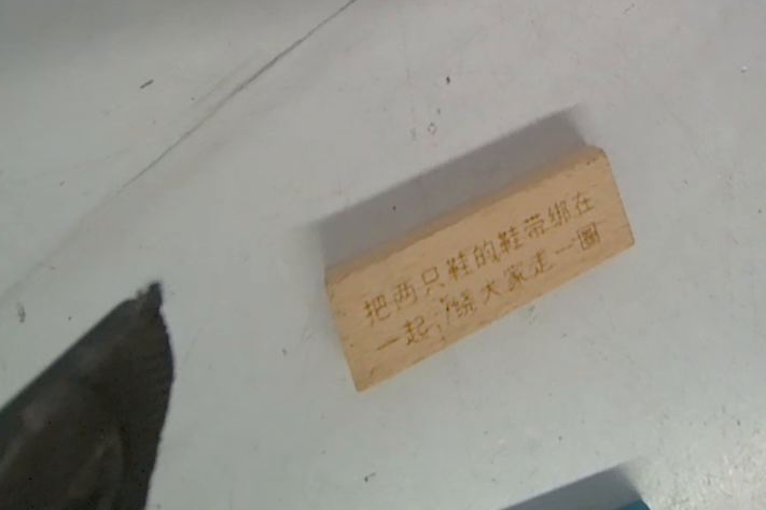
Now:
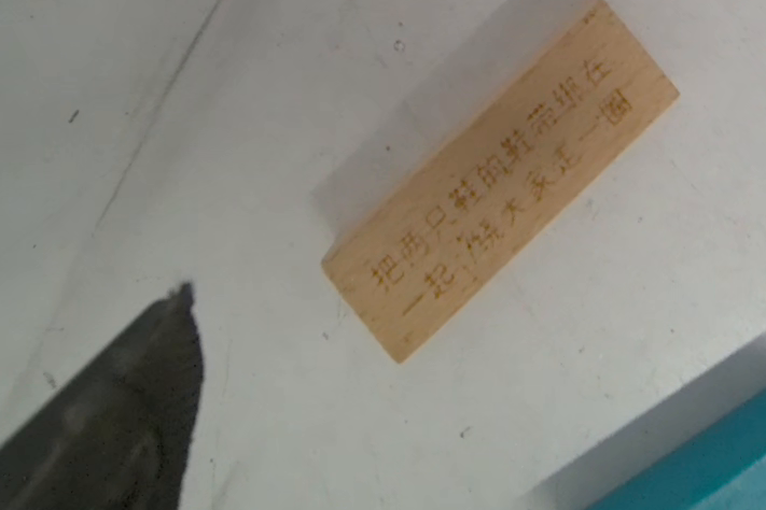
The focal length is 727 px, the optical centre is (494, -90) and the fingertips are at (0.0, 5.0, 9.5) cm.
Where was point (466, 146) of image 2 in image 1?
[469, 227]
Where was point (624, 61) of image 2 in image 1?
[605, 203]
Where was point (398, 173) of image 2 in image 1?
[397, 231]
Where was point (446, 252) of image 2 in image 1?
[428, 308]
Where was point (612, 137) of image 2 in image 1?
[580, 258]
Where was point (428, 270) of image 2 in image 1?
[409, 318]
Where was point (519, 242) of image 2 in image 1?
[487, 319]
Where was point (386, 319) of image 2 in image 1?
[361, 348]
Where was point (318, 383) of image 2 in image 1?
[262, 393]
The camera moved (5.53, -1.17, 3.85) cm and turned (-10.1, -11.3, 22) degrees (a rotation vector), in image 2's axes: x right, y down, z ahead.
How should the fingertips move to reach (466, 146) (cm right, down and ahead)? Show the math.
In image 1: (469, 227)
Lens distortion: small
Without the rotation = (469, 227) rotated by (10.1, 11.3, -22) degrees = (702, 53)
Disparity in x = 702 - 466 = 236 px
Pixels from centre = 702 - 494 = 208 px
Depth = (focal length * move right - pixels from centre * move ahead) / disparity = (727 * 5.53 - 208 * 3.85) / 236 = (4020.31 - 800.8) / 236 = 3219.51 / 236 = 13.6 cm
Right of the camera ~ -0.5 cm
Down from the camera ~ 4.1 cm
From the fingertips = (right, down, depth) - fingertips = (-0.5, 4.1, 13.6) - (0.0, 5.0, 9.5) = (-0.5, -0.9, 4.1) cm
If I closed now, would that point be between the fingertips? no
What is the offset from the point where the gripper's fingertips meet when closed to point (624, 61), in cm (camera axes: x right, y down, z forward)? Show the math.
In image 1: (605, 203)
Lens distortion: small
Without the rotation = (605, 203) rotated by (10.1, 11.3, -22) degrees = (827, -11)
Disparity in x = 827 - 624 = 203 px
Pixels from centre = 827 - 494 = 333 px
Depth = (focal length * move right - pixels from centre * move ahead) / disparity = (727 * 5.53 - 333 * 3.85) / 203 = (4020.31 - 1282.05) / 203 = 2738.26 / 203 = 13.5 cm
Right of the camera ~ 2.4 cm
Down from the camera ~ 2.6 cm
From the fingertips = (right, down, depth) - fingertips = (2.4, 2.6, 13.5) - (0.0, 5.0, 9.5) = (2.4, -2.4, 4.0) cm
If I closed now, would that point be between the fingertips? no
